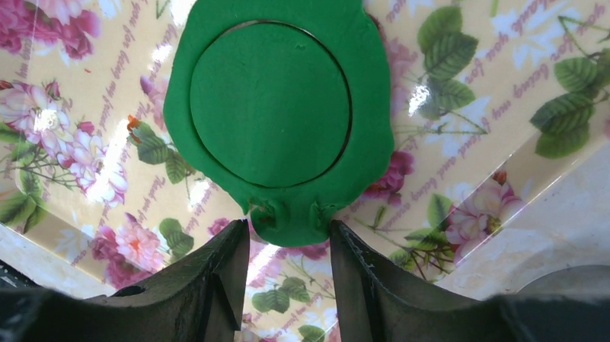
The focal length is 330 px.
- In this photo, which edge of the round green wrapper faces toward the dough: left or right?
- Right
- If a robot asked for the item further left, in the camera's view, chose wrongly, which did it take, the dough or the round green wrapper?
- The dough
